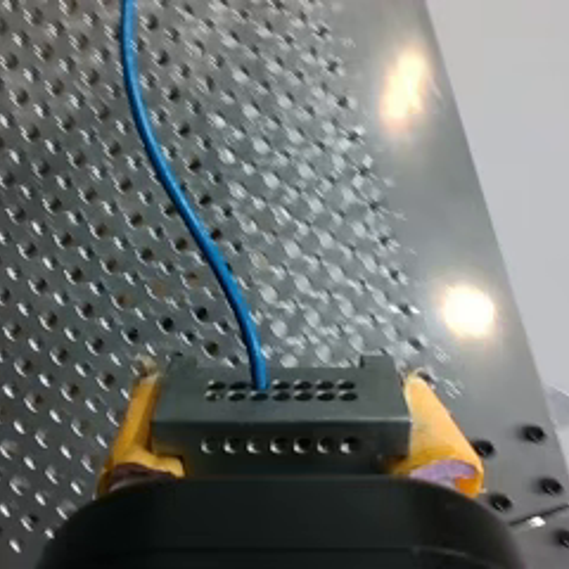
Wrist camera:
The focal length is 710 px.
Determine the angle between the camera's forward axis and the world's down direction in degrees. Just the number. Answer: 5
